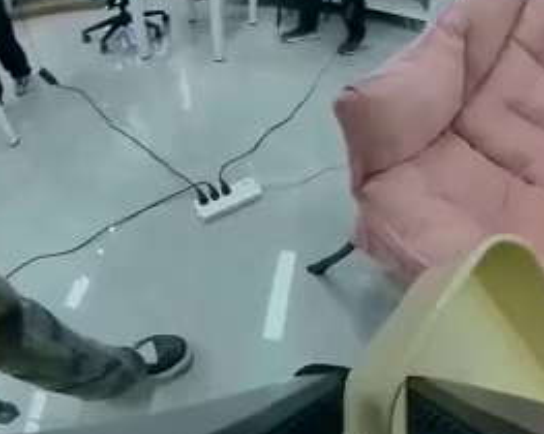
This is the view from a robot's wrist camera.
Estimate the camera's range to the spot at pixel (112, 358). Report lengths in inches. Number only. 27.7
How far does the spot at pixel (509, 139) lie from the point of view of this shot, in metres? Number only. 0.609
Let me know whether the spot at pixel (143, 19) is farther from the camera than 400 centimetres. nope
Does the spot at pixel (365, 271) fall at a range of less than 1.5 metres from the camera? yep
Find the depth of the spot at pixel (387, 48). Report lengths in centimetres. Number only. 215.0
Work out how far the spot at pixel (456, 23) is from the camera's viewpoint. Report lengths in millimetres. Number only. 582
